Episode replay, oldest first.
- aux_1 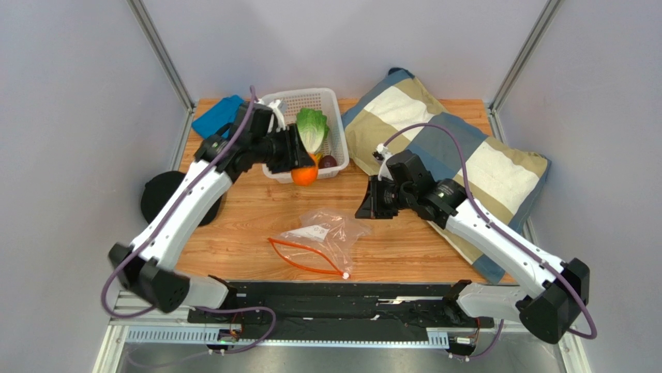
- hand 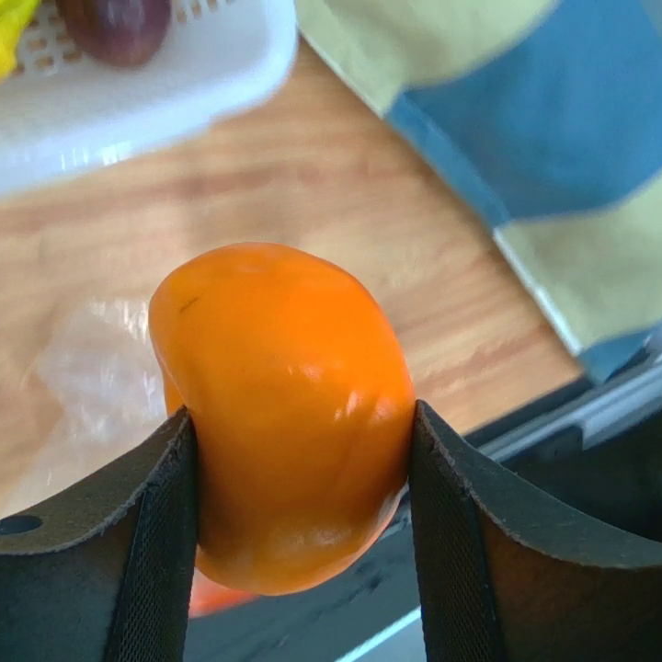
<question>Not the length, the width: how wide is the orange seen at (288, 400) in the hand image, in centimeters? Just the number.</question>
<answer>4.7</answer>
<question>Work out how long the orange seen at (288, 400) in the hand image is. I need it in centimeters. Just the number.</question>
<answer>7.6</answer>
